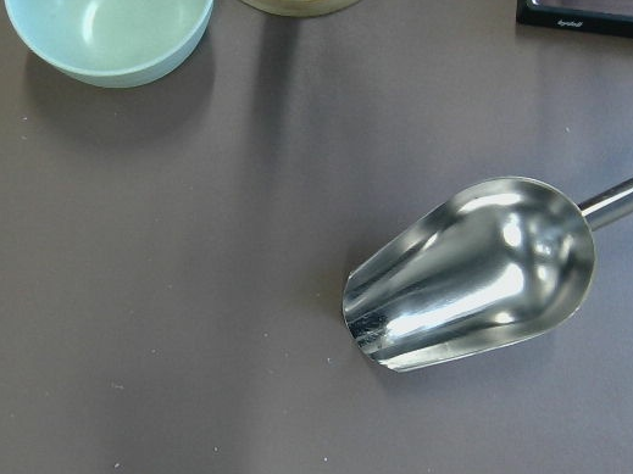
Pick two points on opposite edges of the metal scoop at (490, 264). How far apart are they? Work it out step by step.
Actual size ≈ 15.1 cm
Edge pixels: (342, 308), (592, 235)
Apparent size = √((592 − 342)² + (308 − 235)²) = 260 px
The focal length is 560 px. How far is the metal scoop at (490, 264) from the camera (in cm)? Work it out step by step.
Distance from the camera = focal length × actual size / apparent size = 560 × 15.1 / 260 = 32.5 cm
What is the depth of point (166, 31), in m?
0.395
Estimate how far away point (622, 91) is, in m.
0.383
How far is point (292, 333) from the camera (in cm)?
37.1
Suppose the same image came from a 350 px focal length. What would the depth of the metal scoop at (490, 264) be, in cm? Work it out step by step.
Distance from the camera = focal length × actual size / apparent size = 350 × 15.1 / 260 = 20.3 cm
